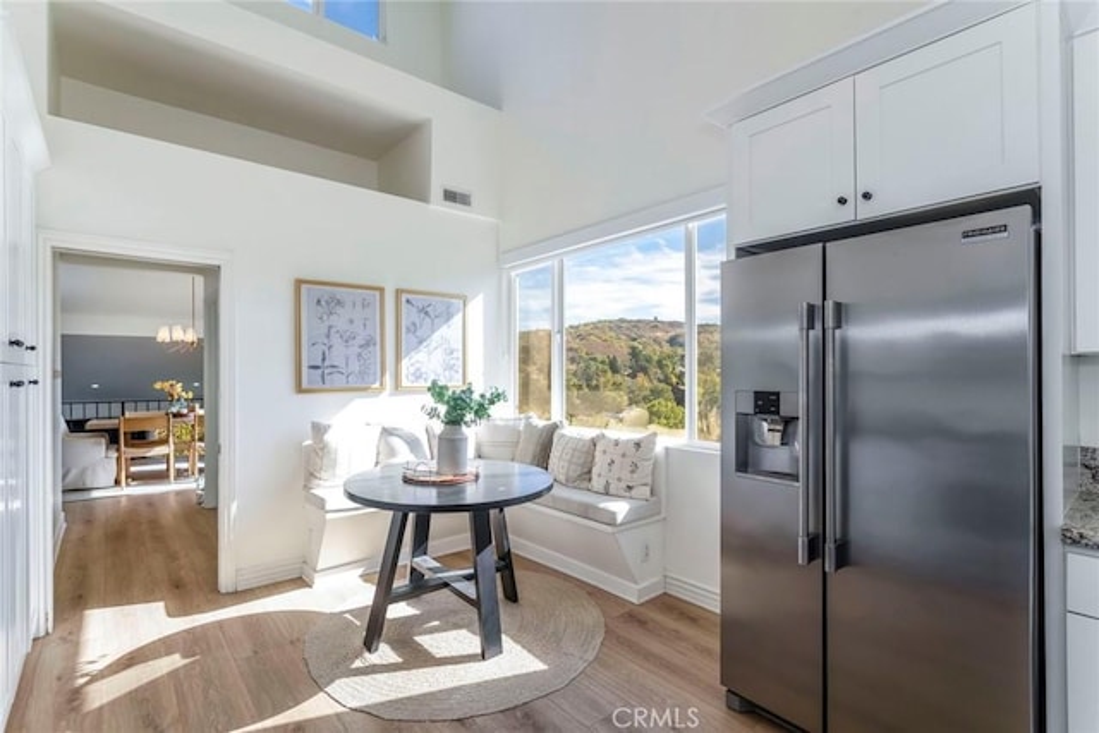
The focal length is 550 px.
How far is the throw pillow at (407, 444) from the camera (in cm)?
377.5
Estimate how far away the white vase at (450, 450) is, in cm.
288.7
